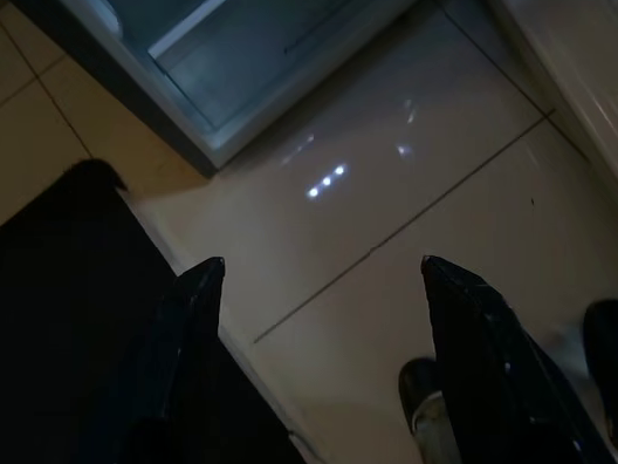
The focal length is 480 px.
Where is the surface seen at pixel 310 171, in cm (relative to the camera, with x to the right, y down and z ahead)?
(0.2, -9.3, 73.7)

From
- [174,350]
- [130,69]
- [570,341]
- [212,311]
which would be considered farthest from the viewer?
[570,341]

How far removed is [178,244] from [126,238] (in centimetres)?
8.6

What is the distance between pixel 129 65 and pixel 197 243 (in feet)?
1.127

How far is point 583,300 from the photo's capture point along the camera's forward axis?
66.8cm

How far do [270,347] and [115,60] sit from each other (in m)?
0.444

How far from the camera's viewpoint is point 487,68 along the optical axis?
0.731 metres

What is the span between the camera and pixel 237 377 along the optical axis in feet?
2.292

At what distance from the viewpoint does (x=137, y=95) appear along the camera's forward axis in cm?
48.2

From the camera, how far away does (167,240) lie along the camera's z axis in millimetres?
744

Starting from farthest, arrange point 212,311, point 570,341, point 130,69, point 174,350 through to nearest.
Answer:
1. point 570,341
2. point 130,69
3. point 212,311
4. point 174,350

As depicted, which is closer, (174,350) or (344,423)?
(174,350)

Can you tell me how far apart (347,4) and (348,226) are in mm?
312

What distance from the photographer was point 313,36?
658mm

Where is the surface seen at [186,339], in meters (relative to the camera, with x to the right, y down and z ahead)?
(-0.020, 0.018, 0.078)

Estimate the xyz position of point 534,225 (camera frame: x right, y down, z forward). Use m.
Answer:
(0.323, -0.009, 0.690)

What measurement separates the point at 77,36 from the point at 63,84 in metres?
0.508

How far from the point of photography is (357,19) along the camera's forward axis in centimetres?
68.7

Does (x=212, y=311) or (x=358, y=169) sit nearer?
(x=212, y=311)

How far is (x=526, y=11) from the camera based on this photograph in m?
0.727

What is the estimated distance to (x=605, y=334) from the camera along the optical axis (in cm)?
64.0

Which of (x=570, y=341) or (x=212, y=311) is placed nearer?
(x=212, y=311)

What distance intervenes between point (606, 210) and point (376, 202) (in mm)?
324
